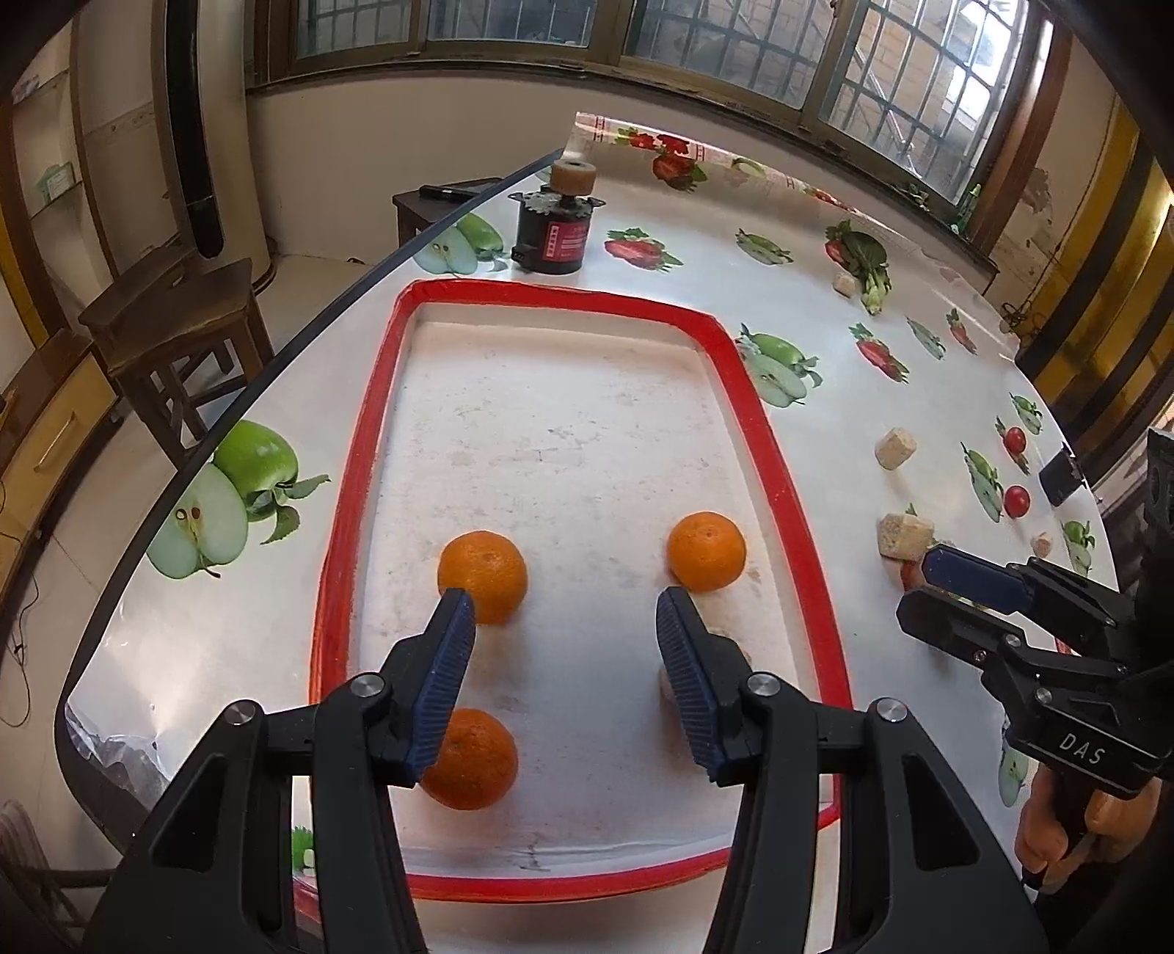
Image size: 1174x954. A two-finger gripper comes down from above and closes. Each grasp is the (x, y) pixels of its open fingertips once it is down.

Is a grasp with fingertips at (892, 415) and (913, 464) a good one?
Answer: No

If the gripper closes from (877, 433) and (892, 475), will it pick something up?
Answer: Yes

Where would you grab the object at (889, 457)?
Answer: [[871, 432], [908, 477]]

